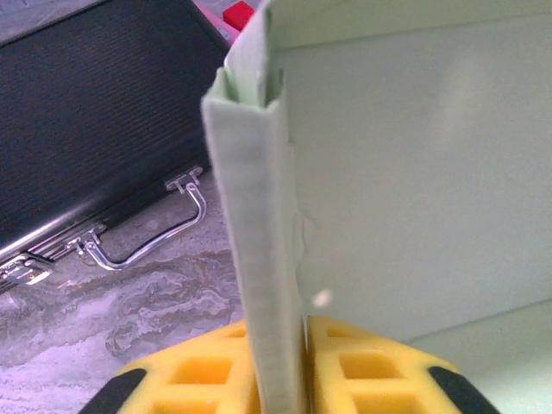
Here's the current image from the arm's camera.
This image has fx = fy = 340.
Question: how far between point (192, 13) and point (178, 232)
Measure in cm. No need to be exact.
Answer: 22

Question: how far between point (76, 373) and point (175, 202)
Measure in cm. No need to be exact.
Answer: 16

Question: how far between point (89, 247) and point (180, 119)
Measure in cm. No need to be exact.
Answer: 13

